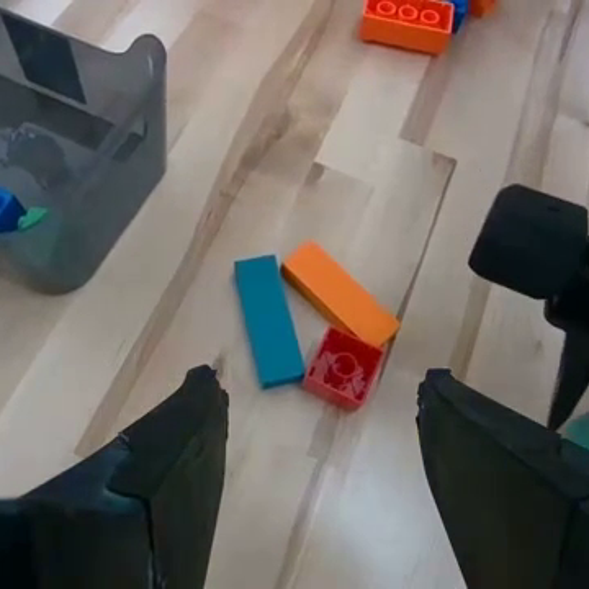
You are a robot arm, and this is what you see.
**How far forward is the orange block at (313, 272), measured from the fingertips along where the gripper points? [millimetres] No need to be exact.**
Roughly 191 millimeters

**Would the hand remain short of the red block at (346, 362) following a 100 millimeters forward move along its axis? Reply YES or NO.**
YES

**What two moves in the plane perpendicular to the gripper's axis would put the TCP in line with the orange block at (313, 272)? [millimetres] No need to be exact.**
Right: 10 millimeters, down: 33 millimeters

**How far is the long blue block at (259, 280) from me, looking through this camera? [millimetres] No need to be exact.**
Roughly 298 millimeters

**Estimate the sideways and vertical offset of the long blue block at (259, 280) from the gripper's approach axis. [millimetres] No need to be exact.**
Left: 20 millimeters, down: 36 millimeters

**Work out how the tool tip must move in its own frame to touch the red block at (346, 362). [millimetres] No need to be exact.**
Right: 26 millimeters, down: 70 millimeters, forward: 154 millimeters

